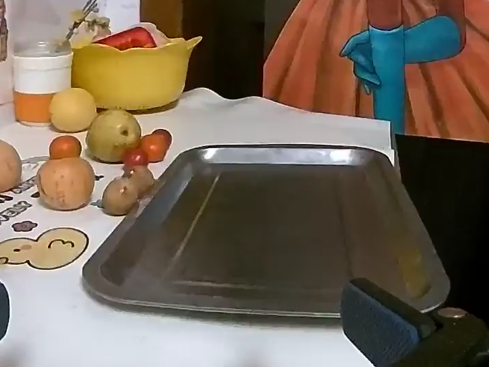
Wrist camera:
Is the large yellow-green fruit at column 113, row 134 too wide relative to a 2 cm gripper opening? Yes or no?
yes
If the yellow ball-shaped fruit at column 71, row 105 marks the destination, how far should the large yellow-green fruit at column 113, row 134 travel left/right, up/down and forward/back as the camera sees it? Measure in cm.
left 6.7; up 4.1; forward 12.6
